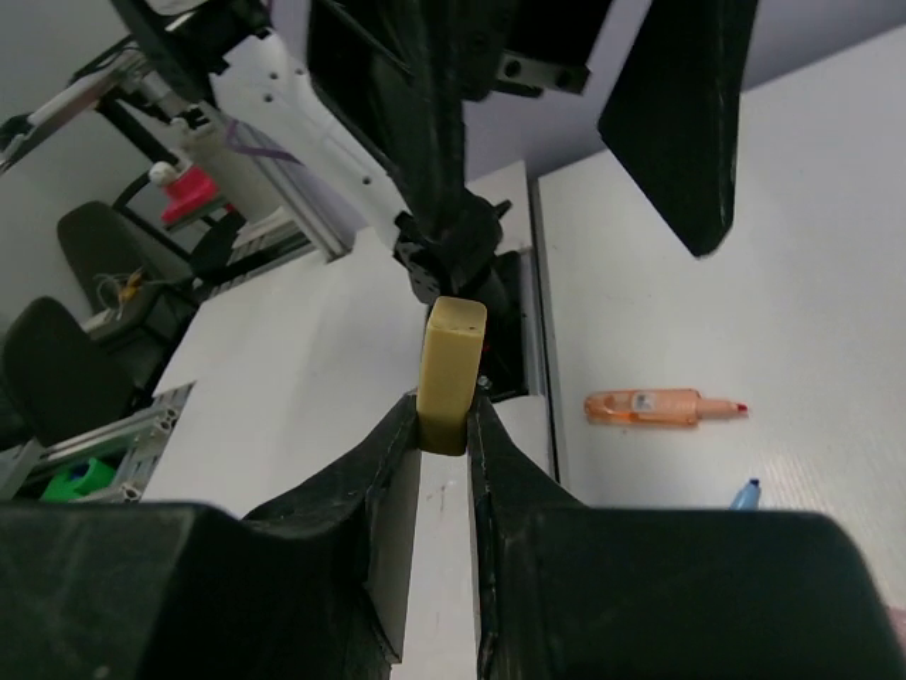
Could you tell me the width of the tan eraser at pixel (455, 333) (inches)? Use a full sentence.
The tan eraser at pixel (455, 333) has a width of 0.5 in.

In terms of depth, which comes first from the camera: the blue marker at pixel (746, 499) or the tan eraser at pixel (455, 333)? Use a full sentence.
Of the blue marker at pixel (746, 499) and the tan eraser at pixel (455, 333), the lower depth value goes to the tan eraser.

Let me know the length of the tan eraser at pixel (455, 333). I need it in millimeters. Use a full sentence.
The longest measurement of the tan eraser at pixel (455, 333) is around 37 mm.

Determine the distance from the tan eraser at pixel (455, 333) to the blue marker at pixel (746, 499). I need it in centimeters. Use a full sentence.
The 3D distance between the tan eraser at pixel (455, 333) and the blue marker at pixel (746, 499) comes to 28.5 cm.

